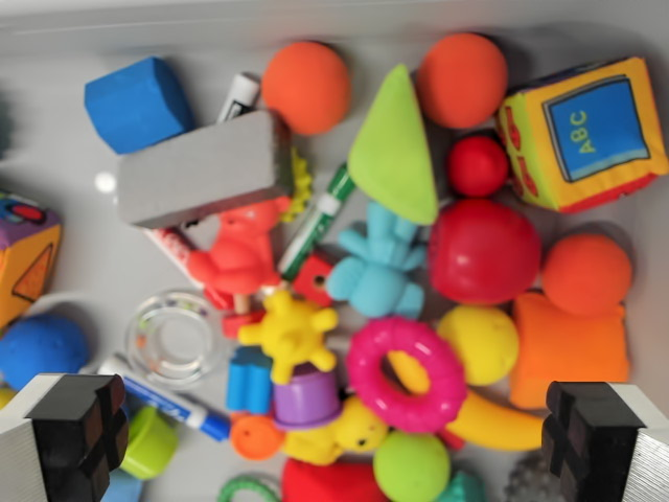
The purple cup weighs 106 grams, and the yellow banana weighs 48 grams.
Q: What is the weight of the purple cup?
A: The purple cup weighs 106 grams.
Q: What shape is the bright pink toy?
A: It is shaped like a ring, with a hole in the middle.
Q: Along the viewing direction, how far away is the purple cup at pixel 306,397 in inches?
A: approx. 15.8 inches
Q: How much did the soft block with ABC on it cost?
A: I can't tell its price from the photo.
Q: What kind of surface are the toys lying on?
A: They are lying on a plain, light grey surface that looks like the bottom of a bin.
